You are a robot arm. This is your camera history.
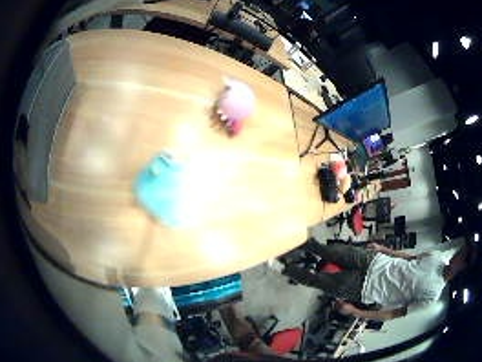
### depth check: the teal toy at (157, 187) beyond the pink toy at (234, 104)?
no

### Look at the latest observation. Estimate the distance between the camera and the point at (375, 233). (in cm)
312.8 cm

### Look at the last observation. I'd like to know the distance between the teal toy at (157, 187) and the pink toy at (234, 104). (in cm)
26.0 cm

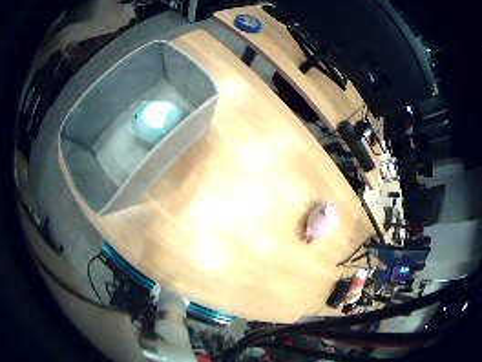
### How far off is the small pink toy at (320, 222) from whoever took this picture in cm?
40.8 cm

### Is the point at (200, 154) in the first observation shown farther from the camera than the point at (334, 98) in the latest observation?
no

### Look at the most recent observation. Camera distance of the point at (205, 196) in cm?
38.2 cm

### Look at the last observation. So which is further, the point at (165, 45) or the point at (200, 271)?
the point at (200, 271)

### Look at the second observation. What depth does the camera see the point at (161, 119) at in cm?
25.8 cm

